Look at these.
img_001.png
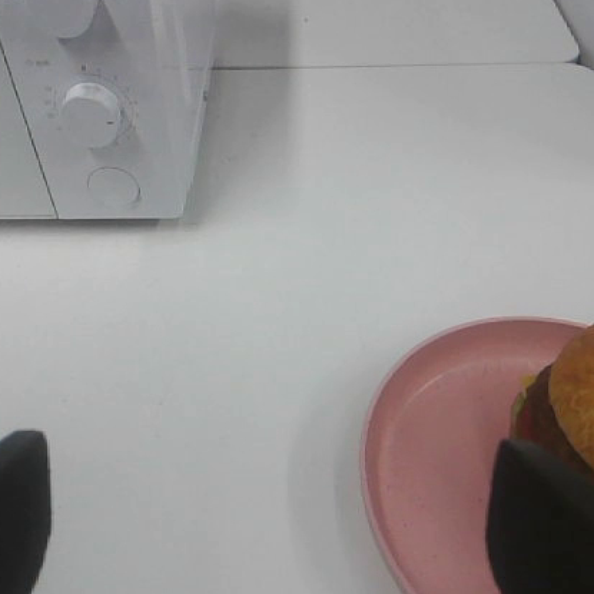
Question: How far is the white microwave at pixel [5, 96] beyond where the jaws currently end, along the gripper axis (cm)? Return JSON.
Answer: {"answer_cm": 37.2}

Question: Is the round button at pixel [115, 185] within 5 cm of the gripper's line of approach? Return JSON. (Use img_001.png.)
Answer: {"answer": false}

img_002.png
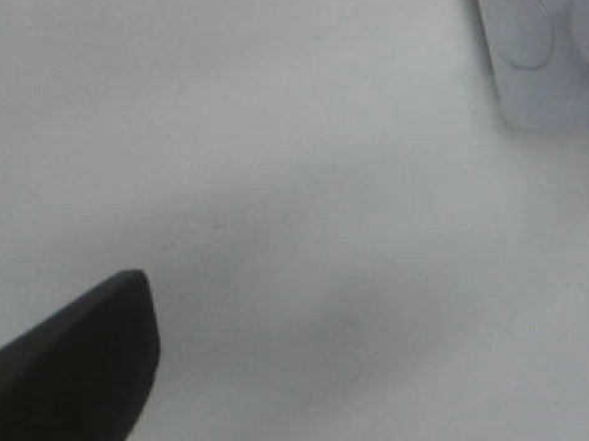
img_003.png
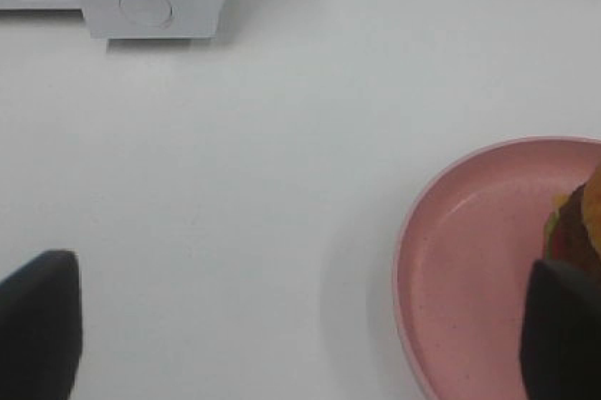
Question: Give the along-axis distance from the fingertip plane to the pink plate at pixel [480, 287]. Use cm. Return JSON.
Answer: {"answer_cm": 21.5}

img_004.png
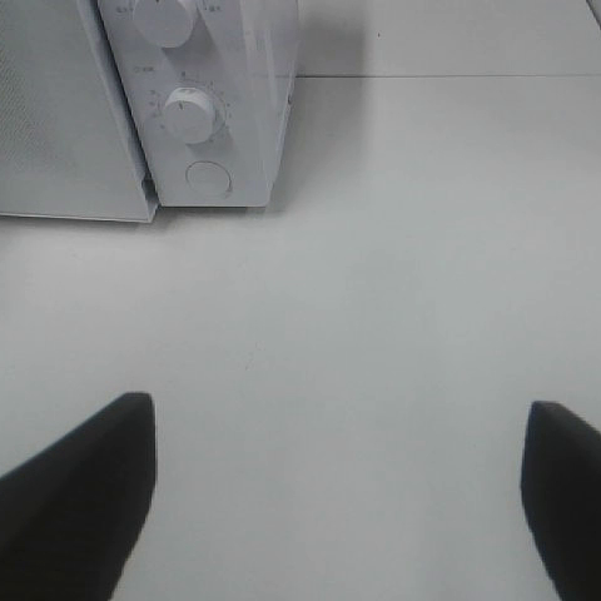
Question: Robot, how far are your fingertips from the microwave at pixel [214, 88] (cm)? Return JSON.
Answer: {"answer_cm": 38.1}

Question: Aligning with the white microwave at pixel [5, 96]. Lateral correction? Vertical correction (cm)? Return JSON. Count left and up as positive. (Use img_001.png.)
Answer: {"left_cm": 16.5, "up_cm": 3.6}

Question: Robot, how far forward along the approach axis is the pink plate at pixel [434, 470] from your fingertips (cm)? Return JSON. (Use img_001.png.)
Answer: {"answer_cm": 21.4}

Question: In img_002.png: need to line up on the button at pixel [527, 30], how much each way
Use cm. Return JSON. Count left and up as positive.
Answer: {"left_cm": -6.1, "up_cm": 2.6}

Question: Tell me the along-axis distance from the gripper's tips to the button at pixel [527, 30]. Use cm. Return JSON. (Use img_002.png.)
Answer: {"answer_cm": 18.1}

